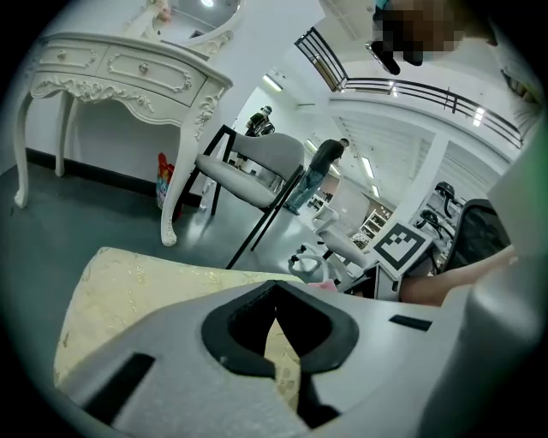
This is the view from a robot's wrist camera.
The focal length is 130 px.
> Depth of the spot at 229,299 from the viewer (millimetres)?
71 mm
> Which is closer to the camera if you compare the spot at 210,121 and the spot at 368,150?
the spot at 210,121
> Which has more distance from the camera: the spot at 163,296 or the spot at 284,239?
the spot at 284,239
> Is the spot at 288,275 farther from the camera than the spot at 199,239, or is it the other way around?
the spot at 199,239
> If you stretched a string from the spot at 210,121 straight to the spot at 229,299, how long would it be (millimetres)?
908 mm
